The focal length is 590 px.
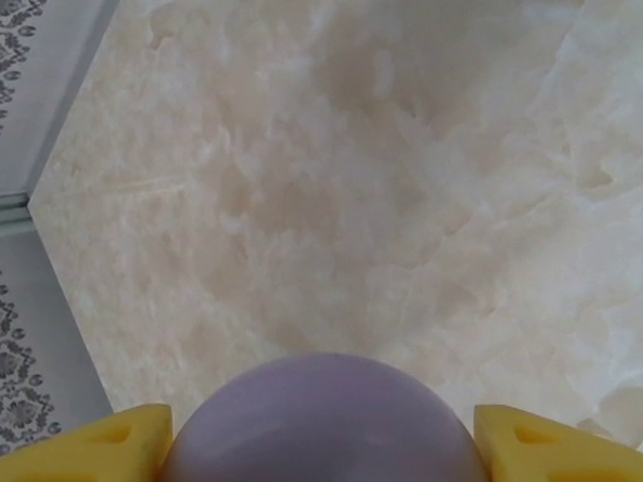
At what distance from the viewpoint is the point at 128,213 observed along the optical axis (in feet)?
1.748

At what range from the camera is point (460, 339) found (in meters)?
0.315

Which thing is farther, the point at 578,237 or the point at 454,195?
the point at 454,195

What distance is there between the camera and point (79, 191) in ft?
1.949

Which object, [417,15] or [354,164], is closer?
[417,15]

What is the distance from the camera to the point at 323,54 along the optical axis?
338mm

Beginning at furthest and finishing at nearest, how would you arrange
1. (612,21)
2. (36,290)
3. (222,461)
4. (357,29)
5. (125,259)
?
(36,290) → (125,259) → (357,29) → (612,21) → (222,461)

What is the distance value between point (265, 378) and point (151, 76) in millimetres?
426

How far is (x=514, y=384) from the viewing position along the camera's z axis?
29.8cm

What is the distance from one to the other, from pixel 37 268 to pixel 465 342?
615 millimetres

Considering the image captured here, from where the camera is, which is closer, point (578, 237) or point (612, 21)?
point (612, 21)

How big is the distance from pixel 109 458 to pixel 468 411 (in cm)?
27.6

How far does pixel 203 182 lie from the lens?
0.445m

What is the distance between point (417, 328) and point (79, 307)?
1.493 feet

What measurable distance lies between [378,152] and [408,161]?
0.068 feet

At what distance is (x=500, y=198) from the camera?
281 millimetres

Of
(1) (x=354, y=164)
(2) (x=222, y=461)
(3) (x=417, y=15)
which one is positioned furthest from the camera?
(1) (x=354, y=164)

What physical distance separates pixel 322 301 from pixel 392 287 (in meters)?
0.059

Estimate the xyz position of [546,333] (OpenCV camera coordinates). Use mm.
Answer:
(107, 44, 280)

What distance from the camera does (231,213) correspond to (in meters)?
0.428

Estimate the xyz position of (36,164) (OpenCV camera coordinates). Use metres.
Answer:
(-0.335, -0.090, 0.682)

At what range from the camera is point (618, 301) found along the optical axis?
0.254 metres

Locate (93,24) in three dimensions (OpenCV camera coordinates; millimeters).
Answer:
(-208, -198, 523)
